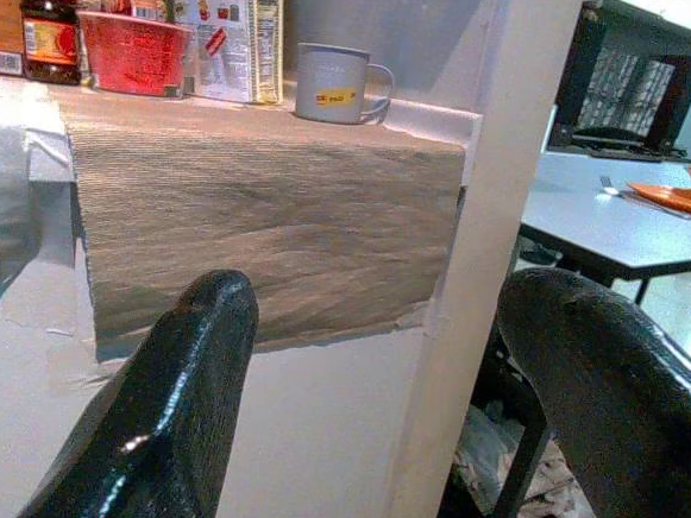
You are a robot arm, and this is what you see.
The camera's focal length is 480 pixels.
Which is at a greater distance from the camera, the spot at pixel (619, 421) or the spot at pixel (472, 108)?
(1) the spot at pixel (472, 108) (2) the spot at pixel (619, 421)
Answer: 1
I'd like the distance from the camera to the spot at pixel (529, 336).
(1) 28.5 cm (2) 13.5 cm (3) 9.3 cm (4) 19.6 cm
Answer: 3
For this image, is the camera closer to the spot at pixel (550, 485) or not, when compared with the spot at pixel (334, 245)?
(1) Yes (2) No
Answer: 2
